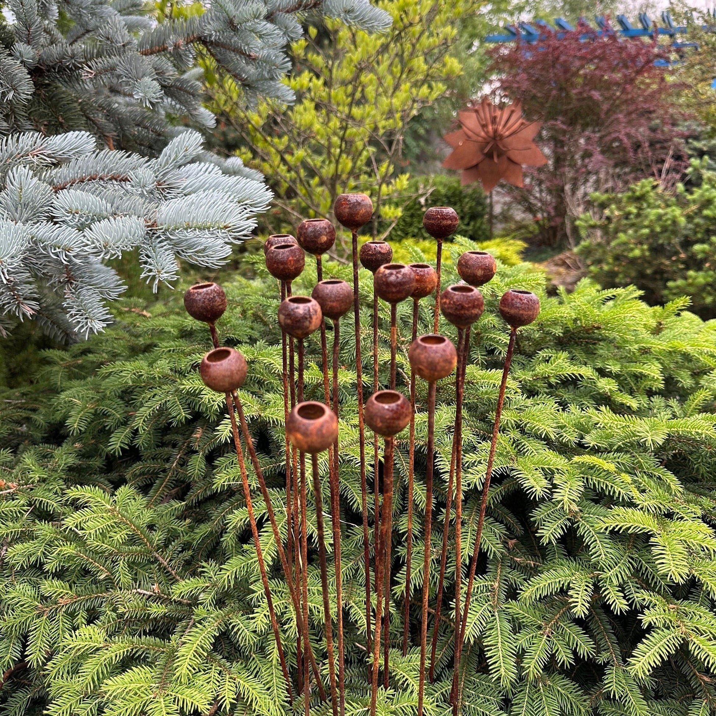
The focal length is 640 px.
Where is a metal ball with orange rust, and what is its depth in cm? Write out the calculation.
Pixel: (311, 426)
Endpoints: (291, 410), (331, 445)
Apparent size = sqrt((331 - 291)^2 + (445 - 410)^2) = 53 px
True size ≈ 5.5 cm
Distance from the camera = focal length * true size / apparent size = 640 * 5.5 / 53 = 66.4 cm
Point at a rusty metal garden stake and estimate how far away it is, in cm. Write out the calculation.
Pixel: (358, 219)
Endpoints: (351, 194), (369, 645)
Apparent size = sqrt((369 - 351)^2 + (645 - 194)^2) = 451 px
True size ≈ 61.6 cm
Distance from the camera = focal length * true size / apparent size = 640 * 61.6 / 451 = 87.4 cm
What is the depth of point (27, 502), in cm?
122.9
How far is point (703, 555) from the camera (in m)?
1.052
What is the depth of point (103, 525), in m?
1.110
